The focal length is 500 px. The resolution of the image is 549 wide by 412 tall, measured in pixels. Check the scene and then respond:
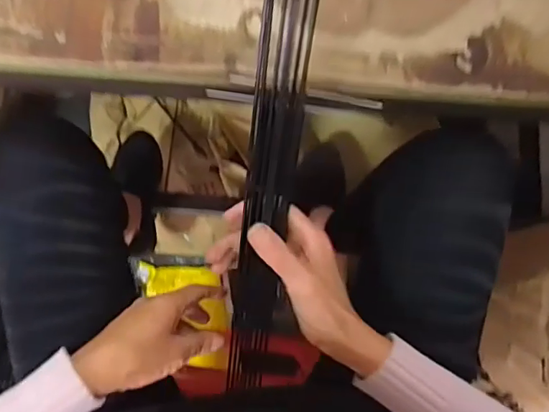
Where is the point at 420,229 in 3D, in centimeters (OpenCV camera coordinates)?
(12.7, 2.3, 45.6)

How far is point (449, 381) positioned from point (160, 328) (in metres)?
0.23

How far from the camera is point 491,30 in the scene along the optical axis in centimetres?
42.3

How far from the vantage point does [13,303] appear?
0.41 metres

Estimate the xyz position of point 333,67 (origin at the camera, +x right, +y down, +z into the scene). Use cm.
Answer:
(4.3, -10.3, 39.3)

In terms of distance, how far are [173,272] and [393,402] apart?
72.9 centimetres

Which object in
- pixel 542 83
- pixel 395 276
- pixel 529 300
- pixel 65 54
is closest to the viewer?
pixel 65 54

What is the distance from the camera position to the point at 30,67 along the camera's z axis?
0.36 m

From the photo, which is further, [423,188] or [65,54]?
[423,188]

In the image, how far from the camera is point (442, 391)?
15.25 inches

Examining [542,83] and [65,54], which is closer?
[65,54]

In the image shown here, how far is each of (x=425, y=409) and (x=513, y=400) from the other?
341 millimetres

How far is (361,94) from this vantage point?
402 millimetres

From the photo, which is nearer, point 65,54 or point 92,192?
point 65,54

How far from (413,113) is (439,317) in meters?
0.71

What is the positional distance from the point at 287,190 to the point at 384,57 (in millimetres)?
132

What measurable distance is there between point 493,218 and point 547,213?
65.6 centimetres

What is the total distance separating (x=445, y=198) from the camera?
44.1cm

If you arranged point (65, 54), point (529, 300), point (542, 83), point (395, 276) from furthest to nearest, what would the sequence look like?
point (529, 300) > point (395, 276) > point (542, 83) > point (65, 54)

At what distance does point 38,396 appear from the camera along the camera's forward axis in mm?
331

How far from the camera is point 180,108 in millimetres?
1081

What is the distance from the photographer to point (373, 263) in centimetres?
49.5

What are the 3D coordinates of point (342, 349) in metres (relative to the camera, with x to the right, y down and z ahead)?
(0.052, 0.112, 0.389)
